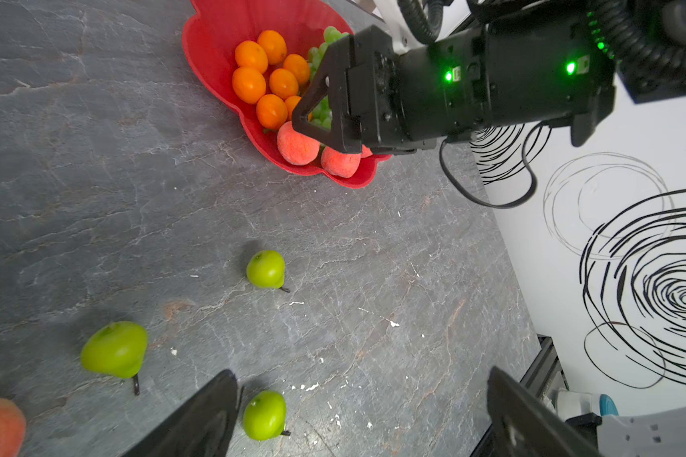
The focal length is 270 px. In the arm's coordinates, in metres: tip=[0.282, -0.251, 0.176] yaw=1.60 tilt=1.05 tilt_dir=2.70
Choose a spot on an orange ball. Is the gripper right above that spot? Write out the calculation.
Orange ball: pixel (284, 86)
Where the gripper would land: (228, 368)
Offset right in the image ≈ 0.002 m
Offset up in the image ≈ 0.266 m
Image right, in the arm's axes = (cos(yaw), sin(yaw)) = (cos(1.60), sin(1.60)) = (-0.029, 1.000)
Image up, in the arm's axes = (-sin(yaw), cos(yaw)) = (-1.000, -0.029)
Move = offset right · image right + offset up · image up = 0.002 · (-0.029, 1.000) + 0.266 · (-1.000, -0.029) = (-0.266, -0.006) m
New position = tip + move = (0.282, -0.251) + (-0.266, -0.006) = (0.016, -0.257) m
Distance to move = √((-0.266)² + (-0.006)²) = 0.266 m
Lined up (within 0.02 m)? 0.266 ≥ 0.02, so no
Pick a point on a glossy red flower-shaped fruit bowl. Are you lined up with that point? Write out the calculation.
Glossy red flower-shaped fruit bowl: pixel (236, 9)
Where the gripper would land: (228, 368)
Offset right in the image ≈ -0.061 m, after correcting for the viewing angle (in raw pixels, the point is right of the landing spot)
Offset up in the image ≈ 0.324 m
Image right, in the arm's axes = (cos(yaw), sin(yaw)) = (cos(1.60), sin(1.60)) = (-0.029, 1.000)
Image up, in the arm's axes = (-sin(yaw), cos(yaw)) = (-1.000, -0.029)
Move = offset right · image right + offset up · image up = -0.061 · (-0.029, 1.000) + 0.324 · (-1.000, -0.029) = (-0.322, -0.070) m
New position = tip + move = (0.282, -0.251) + (-0.322, -0.070) = (-0.040, -0.321) m
Distance to move = √((-0.322)² + (-0.070)²) = 0.330 m
Lined up (within 0.02 m)? 0.330 ≥ 0.02, so no
